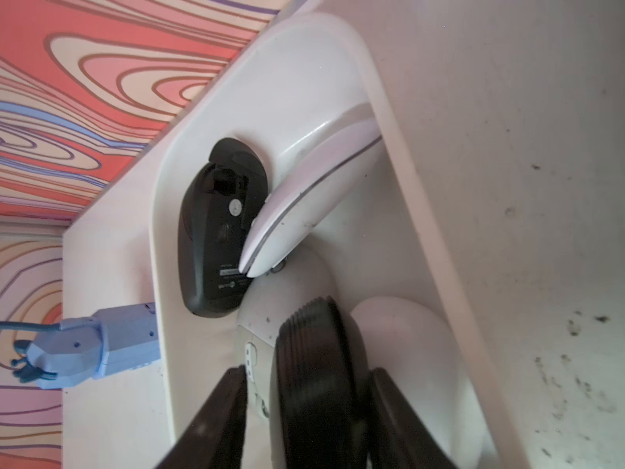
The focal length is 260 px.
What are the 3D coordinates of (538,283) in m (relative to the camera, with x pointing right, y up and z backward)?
(0.100, -0.020, -0.116)

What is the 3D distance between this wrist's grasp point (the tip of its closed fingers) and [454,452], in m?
0.07

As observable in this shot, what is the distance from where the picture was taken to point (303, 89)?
15.1 centimetres

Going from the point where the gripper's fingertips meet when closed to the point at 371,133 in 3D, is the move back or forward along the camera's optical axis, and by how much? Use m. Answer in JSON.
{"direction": "forward", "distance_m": 0.018}

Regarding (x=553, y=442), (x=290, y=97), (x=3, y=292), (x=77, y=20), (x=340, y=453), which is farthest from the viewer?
(x=3, y=292)

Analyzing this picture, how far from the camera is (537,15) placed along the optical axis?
123 mm

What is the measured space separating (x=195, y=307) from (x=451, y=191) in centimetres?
16.1

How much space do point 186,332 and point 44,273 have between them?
61.1 centimetres

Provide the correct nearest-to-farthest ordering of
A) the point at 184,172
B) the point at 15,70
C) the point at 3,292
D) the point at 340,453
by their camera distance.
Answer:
the point at 340,453, the point at 184,172, the point at 15,70, the point at 3,292

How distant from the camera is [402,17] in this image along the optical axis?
6.33 inches

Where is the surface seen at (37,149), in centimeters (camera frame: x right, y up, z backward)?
(-36.4, 10.5, -34.5)

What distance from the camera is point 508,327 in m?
0.12

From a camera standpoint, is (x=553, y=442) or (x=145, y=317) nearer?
(x=553, y=442)

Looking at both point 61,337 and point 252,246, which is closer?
point 252,246

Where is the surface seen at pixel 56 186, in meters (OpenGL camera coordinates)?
(-0.423, 0.074, -0.430)

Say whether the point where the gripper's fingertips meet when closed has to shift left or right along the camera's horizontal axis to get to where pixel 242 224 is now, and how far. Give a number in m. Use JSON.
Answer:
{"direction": "left", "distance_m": 0.045}

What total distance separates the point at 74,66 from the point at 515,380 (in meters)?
0.41

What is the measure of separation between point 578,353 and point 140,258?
1.291 ft

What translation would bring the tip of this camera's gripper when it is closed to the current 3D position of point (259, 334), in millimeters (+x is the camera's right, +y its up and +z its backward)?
(-30, -2, -53)

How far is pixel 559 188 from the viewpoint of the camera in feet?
0.38

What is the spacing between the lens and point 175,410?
153mm

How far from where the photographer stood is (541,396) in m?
0.11

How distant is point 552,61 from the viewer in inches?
4.69

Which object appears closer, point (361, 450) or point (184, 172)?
point (361, 450)

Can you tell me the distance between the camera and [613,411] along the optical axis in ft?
0.33

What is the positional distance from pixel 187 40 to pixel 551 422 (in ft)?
1.16

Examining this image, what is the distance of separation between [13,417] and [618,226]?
808mm
